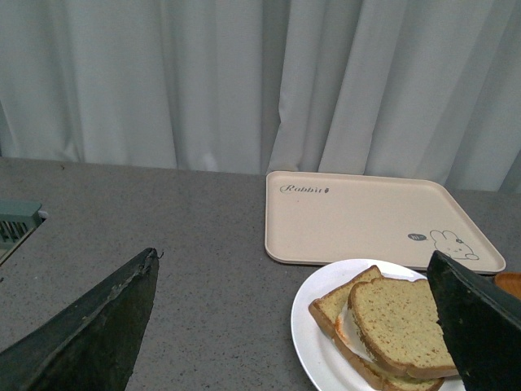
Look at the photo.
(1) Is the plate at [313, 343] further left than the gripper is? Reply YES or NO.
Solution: NO
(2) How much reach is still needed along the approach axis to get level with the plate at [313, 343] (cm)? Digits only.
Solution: 15.1
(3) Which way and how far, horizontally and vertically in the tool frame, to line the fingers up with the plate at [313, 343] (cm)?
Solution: 4.9 to the right and 24.8 down
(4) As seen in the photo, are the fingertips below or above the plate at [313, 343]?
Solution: above
